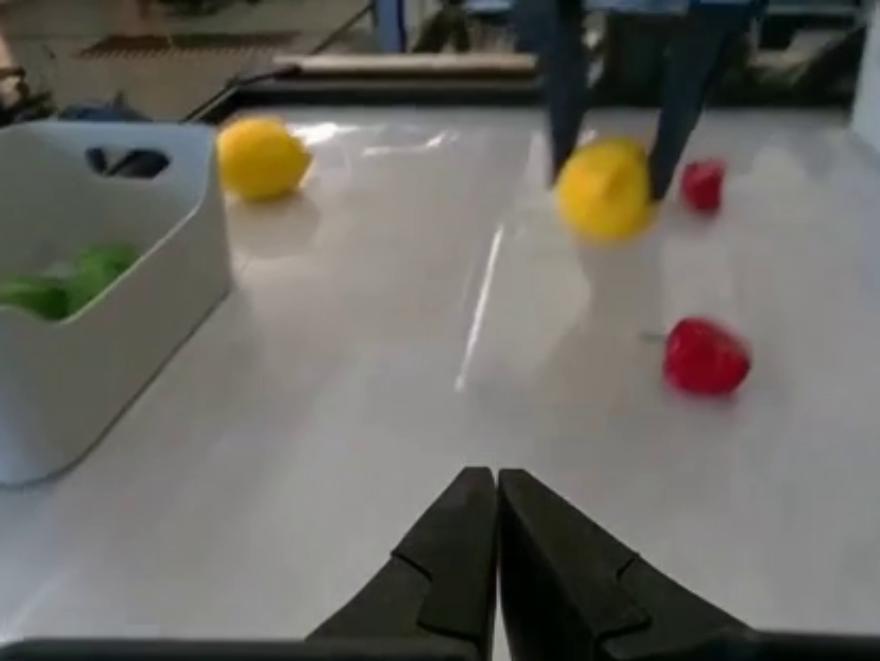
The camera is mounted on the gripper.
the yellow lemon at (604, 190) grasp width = 4.1 cm
